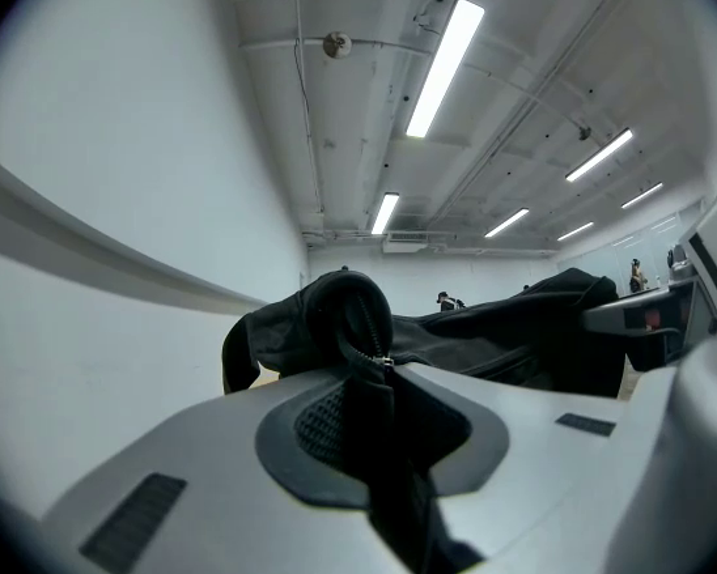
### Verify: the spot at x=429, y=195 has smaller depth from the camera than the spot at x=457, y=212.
yes

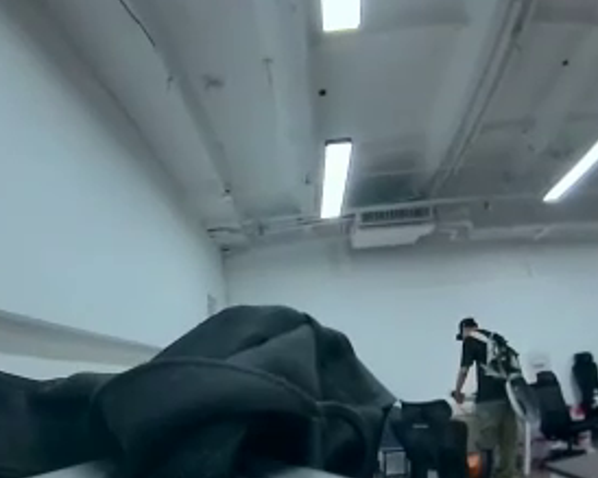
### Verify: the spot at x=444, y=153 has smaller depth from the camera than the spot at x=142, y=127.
no

